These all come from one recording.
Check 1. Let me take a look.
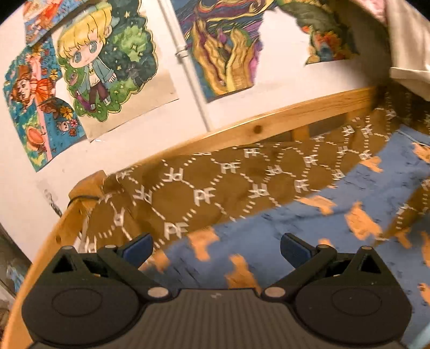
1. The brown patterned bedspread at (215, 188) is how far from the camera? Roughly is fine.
0.35 metres
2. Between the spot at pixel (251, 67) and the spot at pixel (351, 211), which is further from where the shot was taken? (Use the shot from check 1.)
the spot at pixel (251, 67)
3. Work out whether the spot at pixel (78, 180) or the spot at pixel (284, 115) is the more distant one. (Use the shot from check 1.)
the spot at pixel (78, 180)
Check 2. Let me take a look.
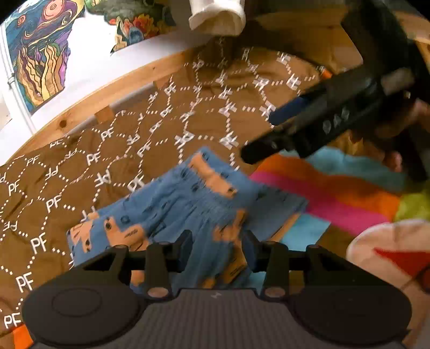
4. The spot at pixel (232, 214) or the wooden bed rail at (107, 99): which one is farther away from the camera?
the wooden bed rail at (107, 99)
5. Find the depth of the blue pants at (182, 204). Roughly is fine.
0.22 metres
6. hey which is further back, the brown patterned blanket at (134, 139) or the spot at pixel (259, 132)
the brown patterned blanket at (134, 139)
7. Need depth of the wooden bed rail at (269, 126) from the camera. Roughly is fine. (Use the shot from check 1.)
0.44 metres
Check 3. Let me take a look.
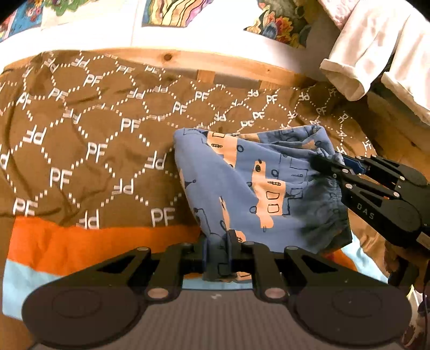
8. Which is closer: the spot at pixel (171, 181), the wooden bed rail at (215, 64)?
the spot at pixel (171, 181)
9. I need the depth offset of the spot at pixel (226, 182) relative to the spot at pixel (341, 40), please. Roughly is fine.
-0.15 metres
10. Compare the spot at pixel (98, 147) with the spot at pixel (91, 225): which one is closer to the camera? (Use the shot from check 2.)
the spot at pixel (91, 225)
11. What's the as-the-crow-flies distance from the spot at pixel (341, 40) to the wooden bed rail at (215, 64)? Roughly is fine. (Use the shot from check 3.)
0.35 metres
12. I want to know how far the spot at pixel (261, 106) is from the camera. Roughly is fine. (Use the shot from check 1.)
0.48 metres
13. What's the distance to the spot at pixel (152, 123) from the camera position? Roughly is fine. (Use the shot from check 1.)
0.47 metres
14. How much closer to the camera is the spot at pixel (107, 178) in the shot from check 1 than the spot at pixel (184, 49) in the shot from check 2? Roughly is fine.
0.18 metres
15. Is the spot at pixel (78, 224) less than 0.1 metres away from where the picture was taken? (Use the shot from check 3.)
no
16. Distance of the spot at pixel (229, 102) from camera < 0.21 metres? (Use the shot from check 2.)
no
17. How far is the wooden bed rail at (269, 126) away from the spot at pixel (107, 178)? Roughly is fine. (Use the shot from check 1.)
0.38 metres
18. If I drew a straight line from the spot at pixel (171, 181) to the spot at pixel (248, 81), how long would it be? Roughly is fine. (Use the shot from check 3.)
0.40 metres
